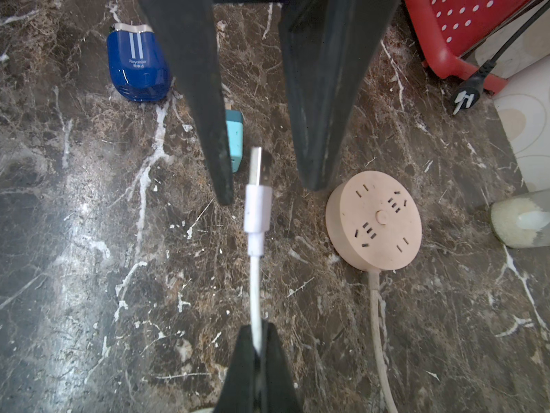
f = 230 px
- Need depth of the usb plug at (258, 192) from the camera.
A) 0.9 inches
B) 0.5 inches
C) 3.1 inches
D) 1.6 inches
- C) 3.1 inches
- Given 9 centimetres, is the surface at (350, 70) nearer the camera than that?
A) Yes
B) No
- A) Yes
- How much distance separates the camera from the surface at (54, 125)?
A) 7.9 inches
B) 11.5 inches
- A) 7.9 inches
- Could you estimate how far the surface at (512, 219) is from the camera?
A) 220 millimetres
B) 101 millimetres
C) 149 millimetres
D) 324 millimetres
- D) 324 millimetres
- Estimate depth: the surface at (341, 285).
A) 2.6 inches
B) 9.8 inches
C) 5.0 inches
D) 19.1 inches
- B) 9.8 inches
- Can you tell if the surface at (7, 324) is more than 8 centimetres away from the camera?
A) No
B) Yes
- B) Yes
